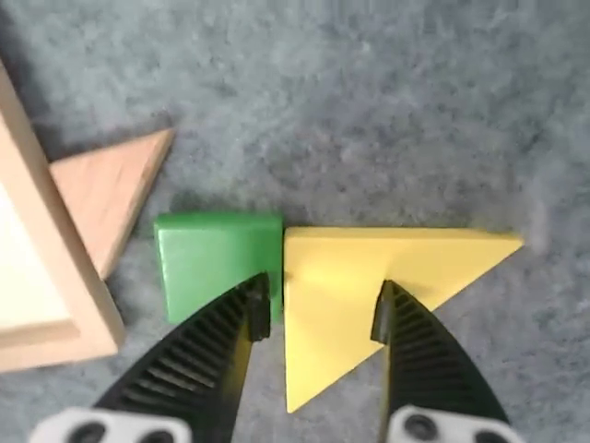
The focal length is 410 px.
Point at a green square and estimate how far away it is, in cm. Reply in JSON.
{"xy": [213, 259], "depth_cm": 11.8}
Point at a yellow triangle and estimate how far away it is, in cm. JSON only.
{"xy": [369, 271], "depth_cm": 12.2}
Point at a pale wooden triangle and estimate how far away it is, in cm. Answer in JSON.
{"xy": [102, 189], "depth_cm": 10.9}
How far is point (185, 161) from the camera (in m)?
0.12
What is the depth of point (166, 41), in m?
0.10
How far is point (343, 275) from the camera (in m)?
0.12
